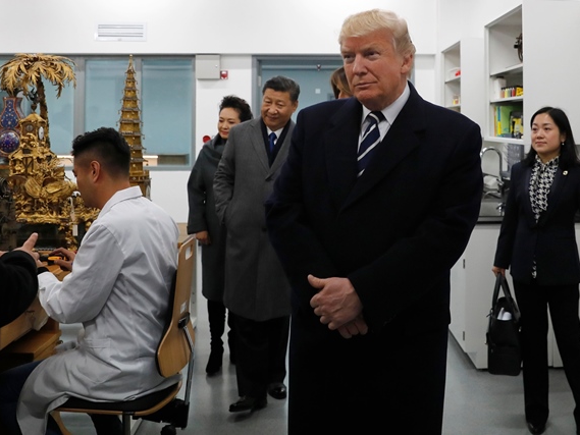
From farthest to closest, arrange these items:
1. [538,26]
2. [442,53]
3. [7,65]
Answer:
[442,53], [538,26], [7,65]

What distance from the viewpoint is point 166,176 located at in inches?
362

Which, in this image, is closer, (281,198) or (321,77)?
(281,198)

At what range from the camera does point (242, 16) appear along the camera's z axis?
29.1ft

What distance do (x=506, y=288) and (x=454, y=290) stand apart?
121 centimetres

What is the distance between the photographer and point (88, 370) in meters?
2.20

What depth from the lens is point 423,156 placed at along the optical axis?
5.36 feet

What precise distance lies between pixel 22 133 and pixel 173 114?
238 inches

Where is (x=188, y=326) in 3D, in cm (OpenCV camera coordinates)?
(-35, 38, 253)

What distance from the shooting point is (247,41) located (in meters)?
8.92

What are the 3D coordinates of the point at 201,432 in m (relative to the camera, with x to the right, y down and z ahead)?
(-0.38, 0.93, 3.16)

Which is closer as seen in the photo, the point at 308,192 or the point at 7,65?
the point at 308,192

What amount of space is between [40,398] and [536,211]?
2199 millimetres

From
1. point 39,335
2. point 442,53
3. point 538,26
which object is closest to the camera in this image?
point 39,335

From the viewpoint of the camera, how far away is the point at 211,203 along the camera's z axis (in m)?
3.89

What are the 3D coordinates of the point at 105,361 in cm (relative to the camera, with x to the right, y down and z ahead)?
(-55, 43, 220)

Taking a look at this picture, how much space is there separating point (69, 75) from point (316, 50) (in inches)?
221

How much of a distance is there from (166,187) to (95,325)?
707cm

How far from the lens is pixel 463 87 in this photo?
6.72 m

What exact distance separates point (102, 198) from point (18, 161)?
120 centimetres

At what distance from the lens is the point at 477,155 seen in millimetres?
1682

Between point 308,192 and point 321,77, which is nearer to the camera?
point 308,192

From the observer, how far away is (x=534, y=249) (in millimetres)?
3194
